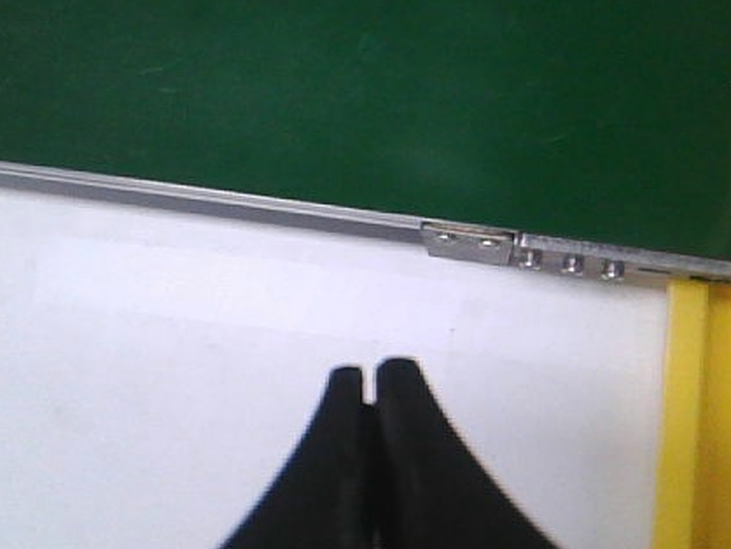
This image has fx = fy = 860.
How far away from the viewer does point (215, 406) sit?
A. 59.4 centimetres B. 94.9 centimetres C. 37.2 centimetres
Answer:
C
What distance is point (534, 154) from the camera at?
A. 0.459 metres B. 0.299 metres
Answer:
B
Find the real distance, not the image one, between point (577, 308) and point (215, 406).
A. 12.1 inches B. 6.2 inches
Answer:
B
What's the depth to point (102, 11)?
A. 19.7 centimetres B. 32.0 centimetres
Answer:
B
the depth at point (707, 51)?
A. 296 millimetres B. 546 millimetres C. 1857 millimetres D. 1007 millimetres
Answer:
A
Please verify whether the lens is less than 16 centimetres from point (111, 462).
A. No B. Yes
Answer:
A
